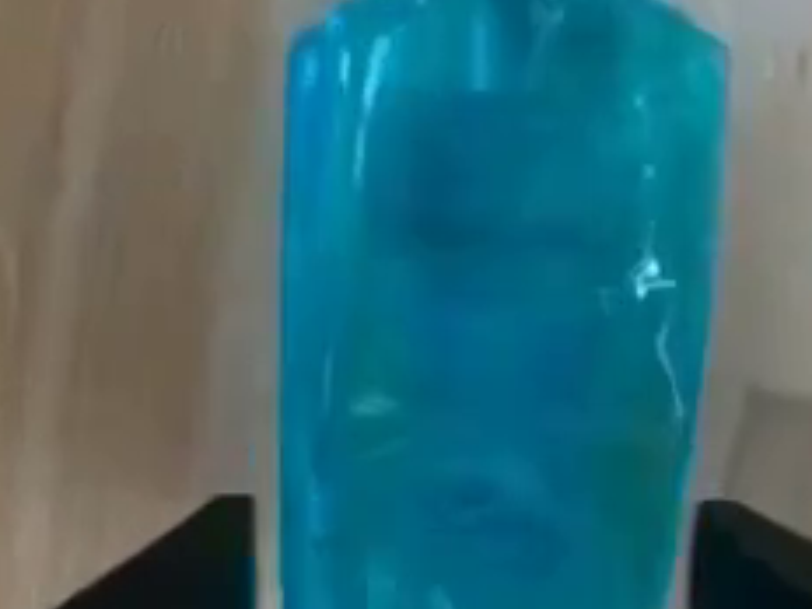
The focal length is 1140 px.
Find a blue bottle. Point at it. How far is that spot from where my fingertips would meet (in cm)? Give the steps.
Where the fingertips would meet: pixel (476, 544), depth: about 10.9 cm
Blue bottle: pixel (495, 383), depth: about 9.1 cm
Ahead = object depth - fingertip depth = 9.1 - 10.9 = -1.8 cm
Right of the fingertips: about 0.0 cm
Down from the fingertips: about -1.6 cm
Distance = sqrt(ahead^2 + right^2 + down^2) = sqrt((-1.8)^2 + 0.0^2 + (-1.6)^2) = 2.4 cm
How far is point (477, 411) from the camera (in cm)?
9.1
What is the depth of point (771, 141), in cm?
10.5
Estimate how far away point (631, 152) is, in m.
0.09
